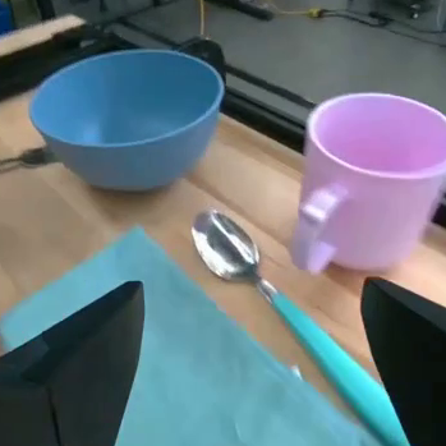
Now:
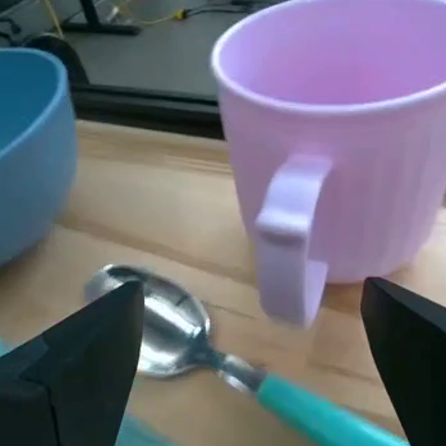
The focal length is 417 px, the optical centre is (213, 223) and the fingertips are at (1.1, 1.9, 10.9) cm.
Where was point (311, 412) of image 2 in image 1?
[298, 318]
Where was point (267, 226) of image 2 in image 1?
[306, 212]
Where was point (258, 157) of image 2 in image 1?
[316, 178]
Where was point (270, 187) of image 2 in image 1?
[313, 193]
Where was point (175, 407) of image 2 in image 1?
[226, 295]
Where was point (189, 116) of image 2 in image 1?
[285, 132]
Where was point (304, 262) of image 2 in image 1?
[319, 234]
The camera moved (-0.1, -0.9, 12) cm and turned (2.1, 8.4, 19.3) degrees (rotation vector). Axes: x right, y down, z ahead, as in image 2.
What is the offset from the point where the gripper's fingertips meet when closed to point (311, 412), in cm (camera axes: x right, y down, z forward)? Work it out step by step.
Same point in image 1: (298, 318)
Lens distortion: small
With the camera's turn undone = (298, 318) rotated by (-2.1, -8.4, -19.3) degrees = (266, 309)
Shift in y = 309 - 412 = -103 px
Pixels from centre = 309 - 223 = 86 px
Depth = (focal length * move down - pixels from centre * move ahead) / shift = (417 * (-0.9) - 86 * 12) / (-103) = (-375.3 - 1032) / (-103) = -1407.3 / (-103) = 13.7 cm
Right of the camera = (x - centre x) * depth / focal length = (311 - 213) * 13.7 / 417 = 3.2 cm
Down from the camera = (y - centre y) * depth / focal length = (412 - 223) * 13.7 / 417 = 6.2 cm
Offset = (right, down, depth) - fingertips = (3.2, 6.2, 13.7) - (1.1, 1.9, 10.9) = (2.1, 4.3, 2.8) cm
Would closing now pinch that exact spot? no
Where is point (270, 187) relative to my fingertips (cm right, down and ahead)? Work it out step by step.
Same point in image 1: (313, 193)
Lens distortion: small
With the camera's turn undone = (313, 193) rotated by (-2.1, -8.4, -19.3) degrees = (239, 188)
Shift in x = 239 - 270 = -31 px
Pixels from centre = 239 - 213 = 26 px
Depth = (focal length * move right - pixels from centre * move ahead) / shift = (417 * (-0.1) - 26 * 12) / (-31) = (-41.7 - 312) / (-31) = -353.7 / (-31) = 11.4 cm
Right of the camera = (x - centre x) * depth / focal length = (270 - 213) * 11.4 / 417 = 1.6 cm
Down from the camera = (y - centre y) * depth / focal length = (187 - 223) * 11.4 / 417 = -1.0 cm
Offset = (right, down, depth) - fingertips = (1.6, -1.0, 11.4) - (1.1, 1.9, 10.9) = (0.5, -2.9, 0.5) cm
Would closing now pinch that exact spot? no
